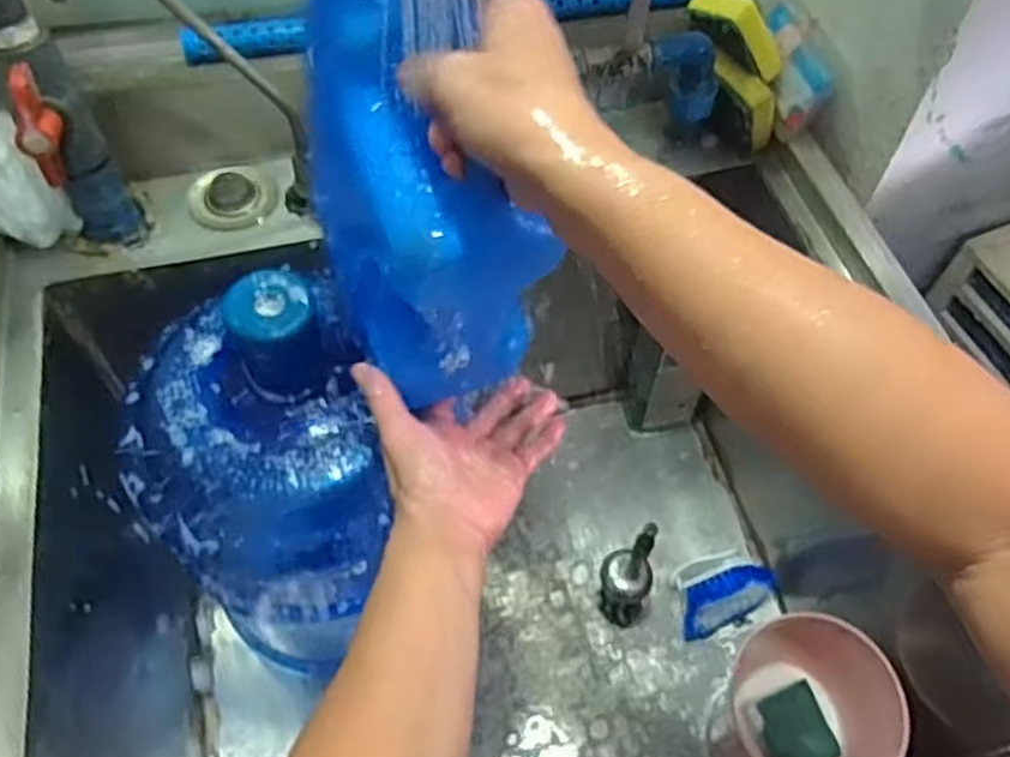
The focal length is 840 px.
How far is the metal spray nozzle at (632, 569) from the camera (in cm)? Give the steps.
Opposite edges: (644, 525), (632, 625)
Real size ≈ 10.1 cm
Apparent size = √((644 - 632)² + (625 - 525)²) = 101 px
Distance = focal length · real size / apparent size = 840 · 10.1 / 101 = 84.0 cm
